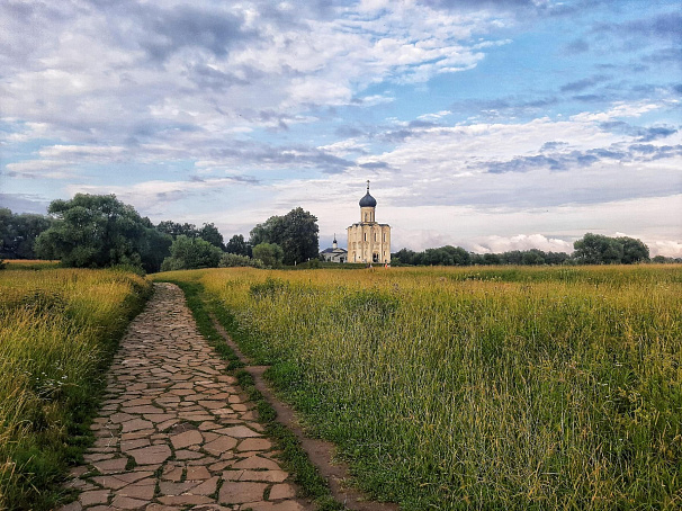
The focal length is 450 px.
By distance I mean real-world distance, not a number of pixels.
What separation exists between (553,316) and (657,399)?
9.29ft

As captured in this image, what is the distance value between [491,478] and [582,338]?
11.3 feet

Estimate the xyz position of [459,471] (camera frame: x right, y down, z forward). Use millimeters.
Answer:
(935, 1697, 3557)

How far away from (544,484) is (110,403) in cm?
500

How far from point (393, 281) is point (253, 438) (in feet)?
29.9

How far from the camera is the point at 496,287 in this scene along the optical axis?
9.98 metres

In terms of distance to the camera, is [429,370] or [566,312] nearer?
[429,370]

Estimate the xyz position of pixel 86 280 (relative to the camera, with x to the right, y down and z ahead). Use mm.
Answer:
(-9301, 924, 16484)

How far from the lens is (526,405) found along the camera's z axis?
419 centimetres

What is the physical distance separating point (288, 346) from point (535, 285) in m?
6.57

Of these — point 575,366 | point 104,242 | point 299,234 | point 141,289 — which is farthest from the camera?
point 299,234

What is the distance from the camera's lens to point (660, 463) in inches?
131

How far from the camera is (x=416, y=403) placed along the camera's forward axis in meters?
4.59

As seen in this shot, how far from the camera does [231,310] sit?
13.2 meters

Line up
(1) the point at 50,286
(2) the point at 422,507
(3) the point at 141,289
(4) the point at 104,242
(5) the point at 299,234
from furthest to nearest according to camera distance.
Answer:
(5) the point at 299,234, (4) the point at 104,242, (3) the point at 141,289, (1) the point at 50,286, (2) the point at 422,507

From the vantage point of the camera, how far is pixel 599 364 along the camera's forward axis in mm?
5035

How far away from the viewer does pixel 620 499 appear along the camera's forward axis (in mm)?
3025

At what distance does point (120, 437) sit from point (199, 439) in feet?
2.71

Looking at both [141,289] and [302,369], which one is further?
[141,289]

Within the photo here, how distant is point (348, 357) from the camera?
6.16 metres

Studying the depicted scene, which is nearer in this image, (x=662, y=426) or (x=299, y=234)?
(x=662, y=426)

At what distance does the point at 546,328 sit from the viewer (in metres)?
6.56

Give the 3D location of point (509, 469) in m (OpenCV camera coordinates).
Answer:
(1.22, 1.56, 3.29)
